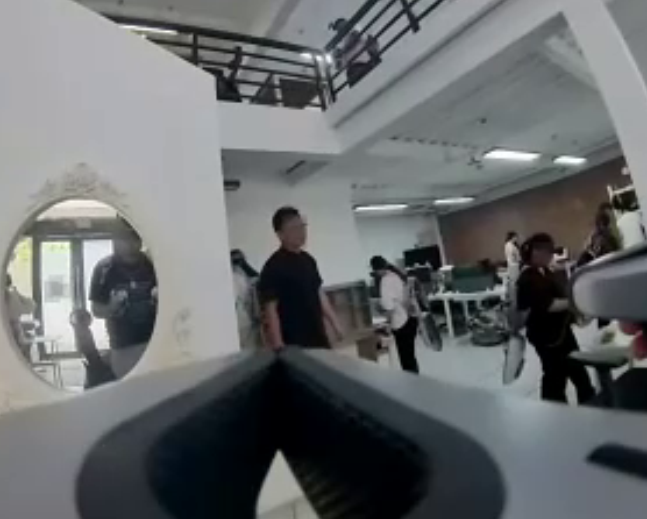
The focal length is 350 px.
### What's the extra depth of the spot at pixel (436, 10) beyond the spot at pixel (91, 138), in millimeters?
1758 mm.

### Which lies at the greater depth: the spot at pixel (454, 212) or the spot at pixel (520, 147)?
I think the spot at pixel (454, 212).

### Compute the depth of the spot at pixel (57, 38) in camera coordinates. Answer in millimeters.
It's 835 mm away.

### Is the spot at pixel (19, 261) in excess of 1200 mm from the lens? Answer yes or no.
no

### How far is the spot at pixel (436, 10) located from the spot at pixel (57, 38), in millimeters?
Estimated: 3101 mm.

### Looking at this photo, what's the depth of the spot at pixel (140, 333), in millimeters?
Maybe 1001 mm.

